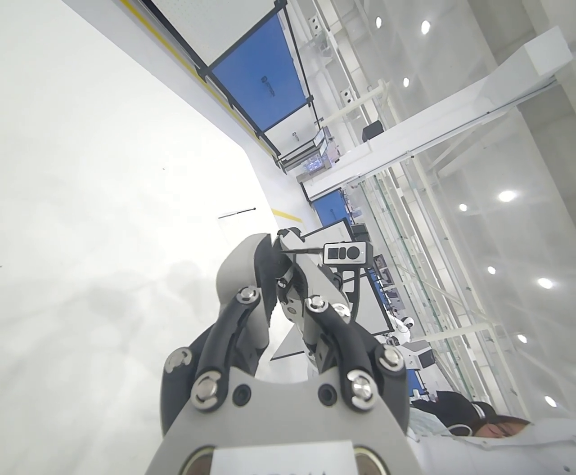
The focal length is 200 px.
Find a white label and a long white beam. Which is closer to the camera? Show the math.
White label: pixel (318, 457), depth: about 4.6 cm
Long white beam: pixel (441, 123), depth: about 244.7 cm
Compare the depths: 4.6 < 244.7
Closer to the camera: white label
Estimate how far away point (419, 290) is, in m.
4.374
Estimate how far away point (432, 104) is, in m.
2.978
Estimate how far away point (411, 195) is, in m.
4.096
